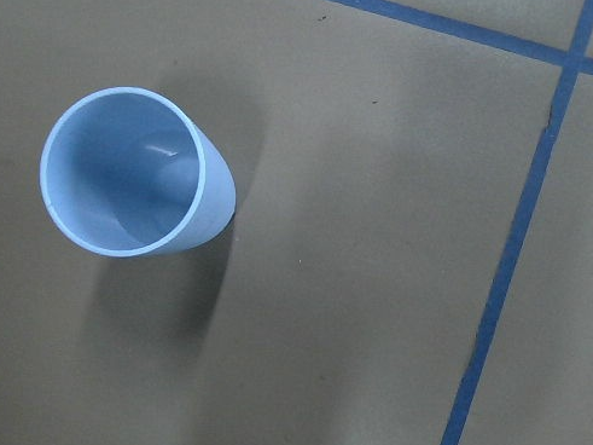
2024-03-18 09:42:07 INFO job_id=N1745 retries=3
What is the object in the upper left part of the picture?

A light blue cup

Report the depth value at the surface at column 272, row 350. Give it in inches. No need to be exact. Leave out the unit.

14

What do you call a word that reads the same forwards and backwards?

It is called a palindrome.

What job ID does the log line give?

The job ID is N1745.

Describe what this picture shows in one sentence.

A light blue cup stands on a grey surface marked with dark blue lines.

